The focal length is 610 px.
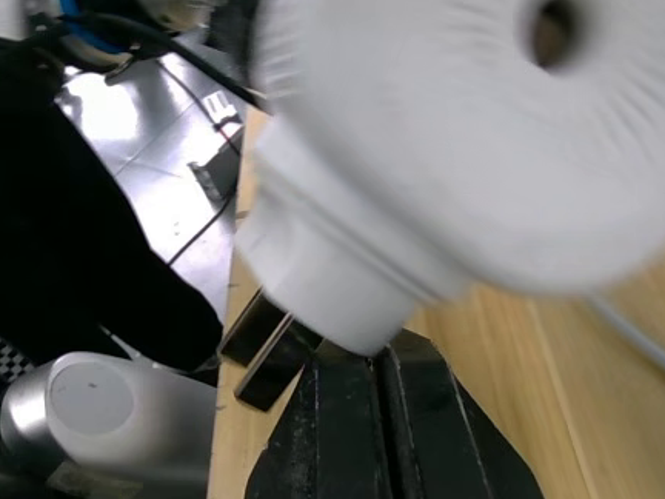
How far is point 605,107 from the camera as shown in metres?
0.069

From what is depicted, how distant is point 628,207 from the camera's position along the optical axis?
0.228 ft

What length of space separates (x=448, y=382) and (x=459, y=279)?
0.012m

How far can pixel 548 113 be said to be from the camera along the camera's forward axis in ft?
0.223

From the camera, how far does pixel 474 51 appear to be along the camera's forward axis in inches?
2.58

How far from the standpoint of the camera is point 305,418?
0.068 metres

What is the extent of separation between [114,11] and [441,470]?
0.930 ft

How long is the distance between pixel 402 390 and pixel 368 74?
1.39 inches

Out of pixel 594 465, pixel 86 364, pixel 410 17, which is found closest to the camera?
pixel 410 17

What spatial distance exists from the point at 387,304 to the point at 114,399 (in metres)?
0.361

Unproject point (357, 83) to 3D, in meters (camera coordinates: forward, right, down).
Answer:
(0.063, 0.003, -0.017)

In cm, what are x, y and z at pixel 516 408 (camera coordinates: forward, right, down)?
(28.2, 8.7, 7.5)

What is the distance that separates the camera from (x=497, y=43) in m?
0.066

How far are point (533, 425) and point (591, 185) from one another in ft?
0.762

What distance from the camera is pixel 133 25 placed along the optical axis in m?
0.286

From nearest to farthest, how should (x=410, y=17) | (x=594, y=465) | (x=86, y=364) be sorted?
(x=410, y=17)
(x=594, y=465)
(x=86, y=364)

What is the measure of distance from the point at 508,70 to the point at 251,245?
41 mm

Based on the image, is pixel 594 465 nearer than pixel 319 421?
No

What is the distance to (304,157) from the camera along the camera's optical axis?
0.068m

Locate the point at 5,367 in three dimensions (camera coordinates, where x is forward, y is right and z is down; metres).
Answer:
(0.713, -0.402, 0.144)

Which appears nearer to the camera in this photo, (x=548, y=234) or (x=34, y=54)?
(x=548, y=234)

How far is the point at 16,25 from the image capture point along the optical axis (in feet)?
0.939

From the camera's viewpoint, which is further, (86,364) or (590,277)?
(86,364)
